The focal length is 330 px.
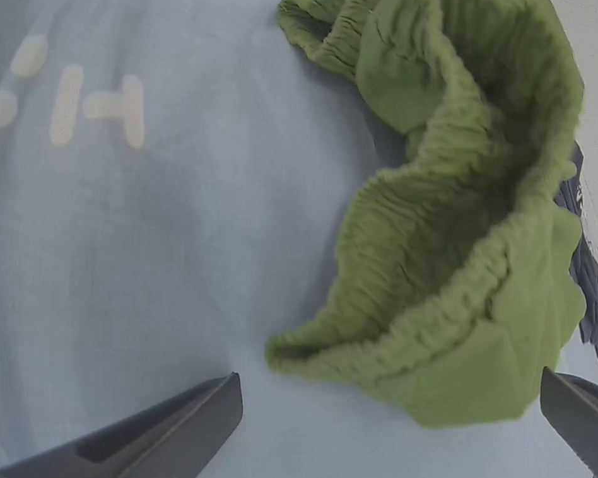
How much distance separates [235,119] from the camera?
128 mm

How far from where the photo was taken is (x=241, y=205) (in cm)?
12.2

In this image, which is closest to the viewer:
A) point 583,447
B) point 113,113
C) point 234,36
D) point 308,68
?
point 583,447

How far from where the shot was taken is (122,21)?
0.348ft

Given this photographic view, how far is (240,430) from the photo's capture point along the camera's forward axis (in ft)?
0.325

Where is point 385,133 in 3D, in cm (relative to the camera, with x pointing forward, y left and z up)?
(18.7, -5.0, 6.4)

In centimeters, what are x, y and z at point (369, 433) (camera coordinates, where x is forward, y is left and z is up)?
(12.4, -2.5, -8.2)

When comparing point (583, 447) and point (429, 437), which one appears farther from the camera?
point (429, 437)

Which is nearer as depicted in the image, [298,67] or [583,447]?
[583,447]

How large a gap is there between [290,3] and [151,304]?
0.157 metres

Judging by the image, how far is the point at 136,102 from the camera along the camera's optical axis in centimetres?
10.5

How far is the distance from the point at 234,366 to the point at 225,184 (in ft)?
0.202

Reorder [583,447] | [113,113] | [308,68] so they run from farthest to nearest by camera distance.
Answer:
1. [308,68]
2. [113,113]
3. [583,447]

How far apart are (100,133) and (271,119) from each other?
6.9 cm

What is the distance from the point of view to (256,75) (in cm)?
14.0

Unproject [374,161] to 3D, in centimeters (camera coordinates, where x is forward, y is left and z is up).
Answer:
(17.4, -4.0, 4.3)

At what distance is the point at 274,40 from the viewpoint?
0.499 ft

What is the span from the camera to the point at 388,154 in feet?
0.599

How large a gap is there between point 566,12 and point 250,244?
4.476 ft

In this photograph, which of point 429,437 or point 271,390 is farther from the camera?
point 429,437

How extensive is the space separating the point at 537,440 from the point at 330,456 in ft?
0.761

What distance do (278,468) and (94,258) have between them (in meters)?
0.086

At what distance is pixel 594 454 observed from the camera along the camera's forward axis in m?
0.050
